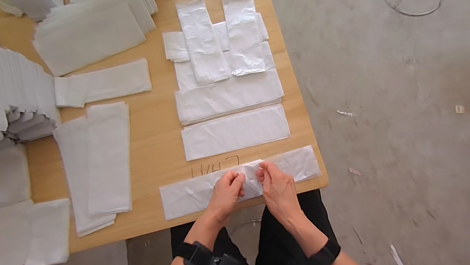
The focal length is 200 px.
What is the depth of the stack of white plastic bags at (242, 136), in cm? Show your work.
Edge pixels: (183, 144), (286, 120)
Physical span ≈ 25.6 cm
Span in pixels = √((286 − 183)² + (144 − 120)²) = 106 px
Depth = focal length × physical span ÷ span in pixels = 200 × 25.6 ÷ 106 = 48.3 cm
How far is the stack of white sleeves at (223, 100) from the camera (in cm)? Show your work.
Edge pixels: (177, 109), (280, 83)
Physical span ≈ 27.1 cm
Span in pixels = √((280 − 177)² + (109 − 83)²) = 106 px
Depth = focal length × physical span ÷ span in pixels = 200 × 27.1 ÷ 106 = 51.1 cm
